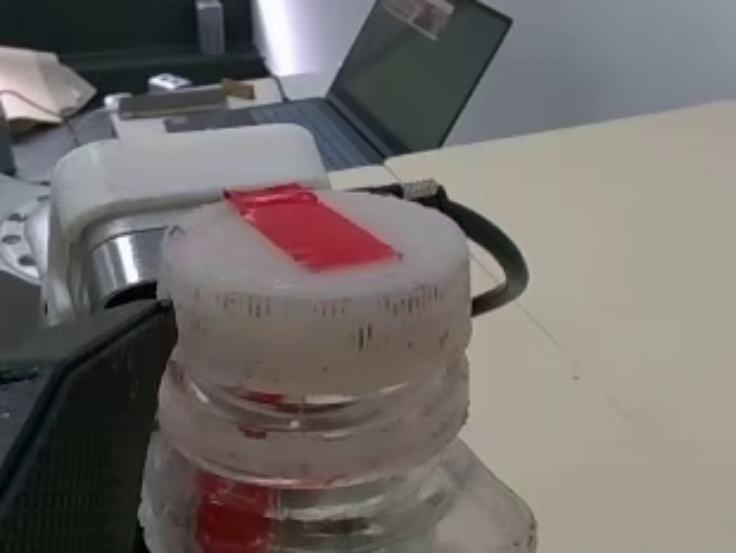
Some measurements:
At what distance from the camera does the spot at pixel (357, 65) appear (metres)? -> approx. 1.150 metres
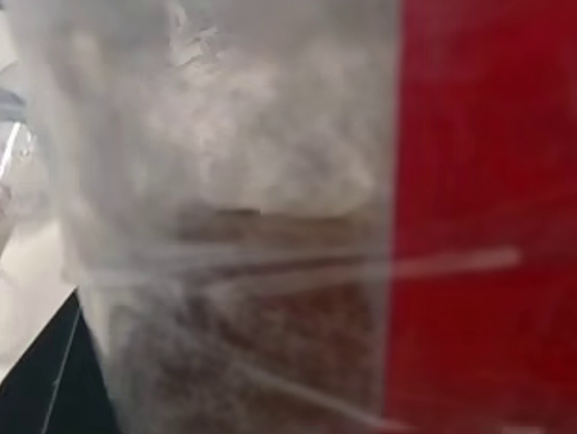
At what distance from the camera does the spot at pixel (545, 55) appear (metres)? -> approx. 0.083 metres
